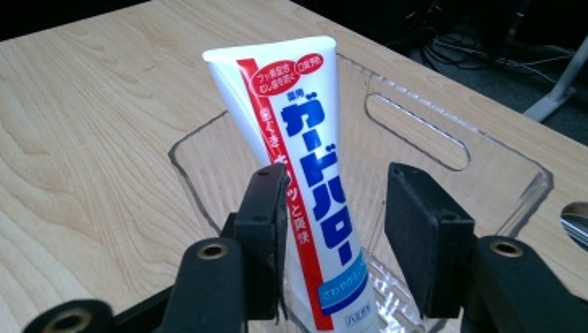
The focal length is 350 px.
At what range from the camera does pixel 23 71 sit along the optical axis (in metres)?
0.367

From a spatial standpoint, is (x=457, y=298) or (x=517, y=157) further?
(x=517, y=157)

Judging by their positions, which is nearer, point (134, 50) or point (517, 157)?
point (517, 157)

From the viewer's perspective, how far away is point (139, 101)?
0.333m

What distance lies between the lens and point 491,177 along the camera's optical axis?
13.3 cm

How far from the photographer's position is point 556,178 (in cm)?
26.4

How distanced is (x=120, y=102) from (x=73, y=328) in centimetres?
31.6

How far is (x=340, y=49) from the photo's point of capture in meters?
0.394

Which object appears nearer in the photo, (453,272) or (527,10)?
(453,272)

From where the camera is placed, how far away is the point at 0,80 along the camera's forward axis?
35.7 centimetres

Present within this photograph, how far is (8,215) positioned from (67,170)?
0.152 ft

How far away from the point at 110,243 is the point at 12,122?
0.176 meters

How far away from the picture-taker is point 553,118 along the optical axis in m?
1.321

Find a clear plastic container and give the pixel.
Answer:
(483, 146)

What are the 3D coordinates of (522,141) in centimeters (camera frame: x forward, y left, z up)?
(29.2, -19.6, 2.1)

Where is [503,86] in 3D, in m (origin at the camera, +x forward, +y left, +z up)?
(1.475, -0.905, 0.346)

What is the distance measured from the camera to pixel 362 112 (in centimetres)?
16.8

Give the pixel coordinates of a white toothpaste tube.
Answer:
[306,134]

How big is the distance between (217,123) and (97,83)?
0.267 m
